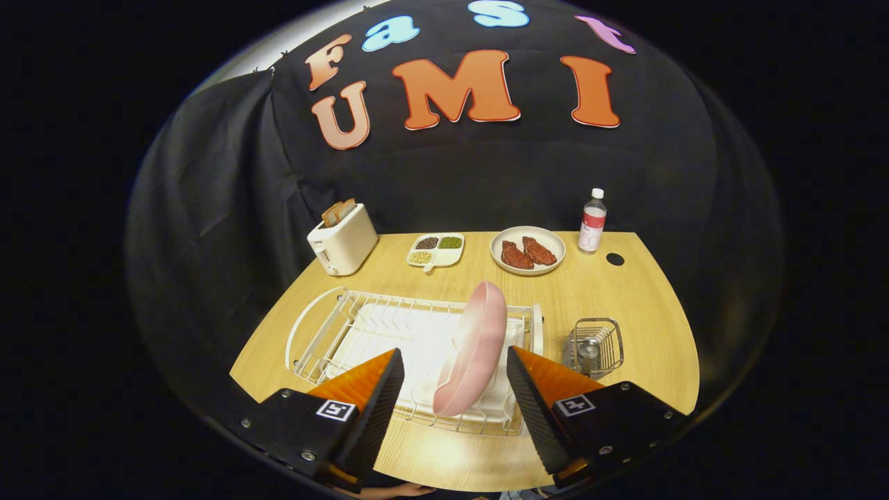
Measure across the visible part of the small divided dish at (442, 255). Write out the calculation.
Physical size ≈ 15.4 cm
Opposite edges: (408, 251), (462, 251)
Apparent size = 462 − 408 = 54 px
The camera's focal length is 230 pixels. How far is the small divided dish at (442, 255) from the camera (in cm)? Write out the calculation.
Depth = focal length × physical size / apparent size = 230 × 15.4 / 54 = 65.6 cm
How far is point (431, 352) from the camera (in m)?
0.369
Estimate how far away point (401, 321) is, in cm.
43.9
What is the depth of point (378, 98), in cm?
51.0
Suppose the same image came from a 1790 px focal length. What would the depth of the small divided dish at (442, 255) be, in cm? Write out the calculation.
Depth = focal length × physical size / apparent size = 1790 × 15.4 / 54 = 510.5 cm
